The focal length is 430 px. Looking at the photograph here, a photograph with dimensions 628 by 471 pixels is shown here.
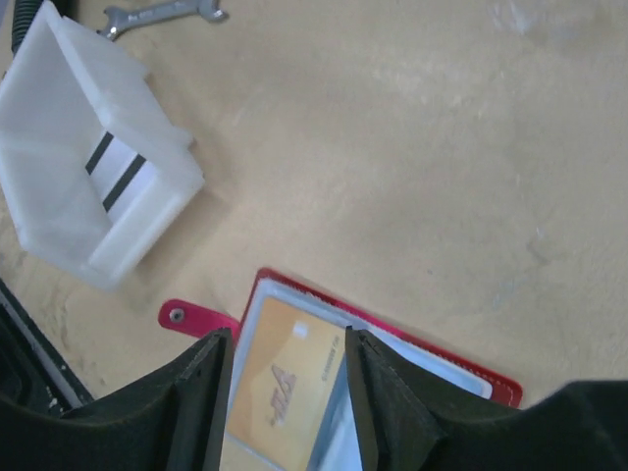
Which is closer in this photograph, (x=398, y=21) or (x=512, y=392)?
(x=512, y=392)

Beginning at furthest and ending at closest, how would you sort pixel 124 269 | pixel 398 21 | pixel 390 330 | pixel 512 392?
pixel 124 269, pixel 398 21, pixel 390 330, pixel 512 392

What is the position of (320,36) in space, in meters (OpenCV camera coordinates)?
(0.004, -0.127, 0.273)

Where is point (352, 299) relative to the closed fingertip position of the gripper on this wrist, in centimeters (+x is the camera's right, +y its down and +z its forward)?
(3.0, -0.1, 9.5)

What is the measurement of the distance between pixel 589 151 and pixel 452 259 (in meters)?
0.075

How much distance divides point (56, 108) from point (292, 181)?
0.748 feet

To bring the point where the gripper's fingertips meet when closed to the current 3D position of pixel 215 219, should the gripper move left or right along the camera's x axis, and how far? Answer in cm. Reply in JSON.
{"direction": "left", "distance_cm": 6.2}

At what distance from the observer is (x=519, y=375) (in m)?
0.194

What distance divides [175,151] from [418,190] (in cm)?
16.4

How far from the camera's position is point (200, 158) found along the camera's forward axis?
0.316 m

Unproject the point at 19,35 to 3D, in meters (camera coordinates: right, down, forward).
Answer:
(-0.287, -0.194, 0.399)

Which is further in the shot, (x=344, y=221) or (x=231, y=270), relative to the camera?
(x=231, y=270)

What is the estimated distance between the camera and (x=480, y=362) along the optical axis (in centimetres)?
20.3

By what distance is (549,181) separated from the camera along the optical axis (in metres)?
0.197

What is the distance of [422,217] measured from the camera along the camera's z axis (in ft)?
0.741

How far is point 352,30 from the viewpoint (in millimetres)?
261

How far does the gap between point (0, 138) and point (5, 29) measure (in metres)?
0.317

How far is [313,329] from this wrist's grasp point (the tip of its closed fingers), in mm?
84

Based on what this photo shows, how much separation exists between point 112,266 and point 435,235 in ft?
0.722

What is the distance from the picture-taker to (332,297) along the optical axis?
247 mm

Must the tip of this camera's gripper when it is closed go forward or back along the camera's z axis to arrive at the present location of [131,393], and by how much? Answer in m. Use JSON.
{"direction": "back", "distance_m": 0.066}

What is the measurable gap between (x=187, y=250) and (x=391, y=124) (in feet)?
0.559

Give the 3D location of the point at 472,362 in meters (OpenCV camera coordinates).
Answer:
(0.075, 0.061, 0.205)

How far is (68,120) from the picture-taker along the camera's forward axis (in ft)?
1.171

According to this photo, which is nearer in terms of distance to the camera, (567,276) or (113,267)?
(567,276)

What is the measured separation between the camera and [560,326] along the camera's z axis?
0.189m

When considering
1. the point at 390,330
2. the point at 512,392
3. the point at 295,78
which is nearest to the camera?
the point at 512,392
